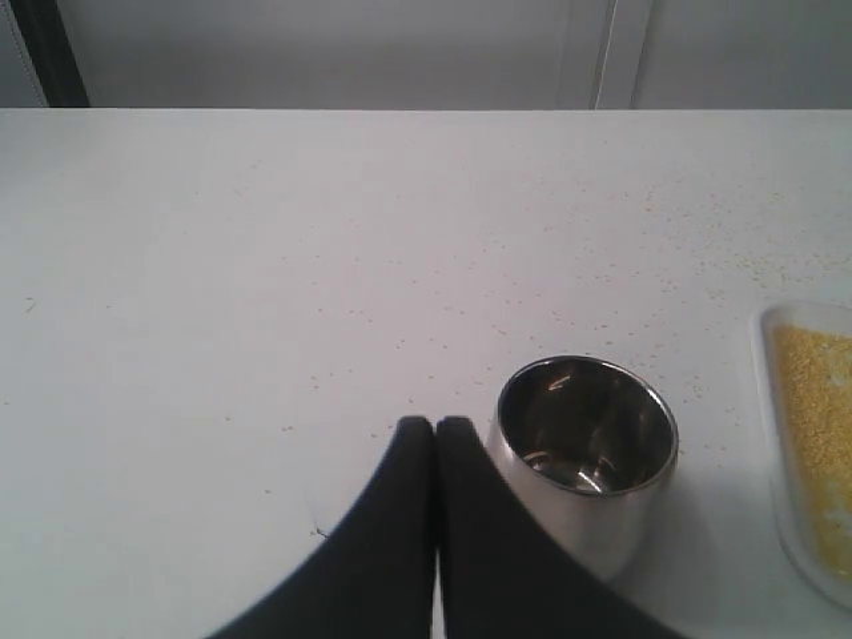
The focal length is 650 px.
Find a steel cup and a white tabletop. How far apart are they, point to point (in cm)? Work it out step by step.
Steel cup: at (586, 441), depth ~ 28.9 cm
White tabletop: at (268, 266), depth ~ 44.0 cm
Offset across the image ~ 19.4 cm
Depth offset = 44.0 - 28.9 = 15.1 cm
Distance = sqrt(offset across the image**2 + depth offset**2) = sqrt(19.4**2 + 15.1**2) = 24.6 cm
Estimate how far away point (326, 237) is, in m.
0.469
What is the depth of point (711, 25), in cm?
94.9
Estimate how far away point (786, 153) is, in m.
0.590
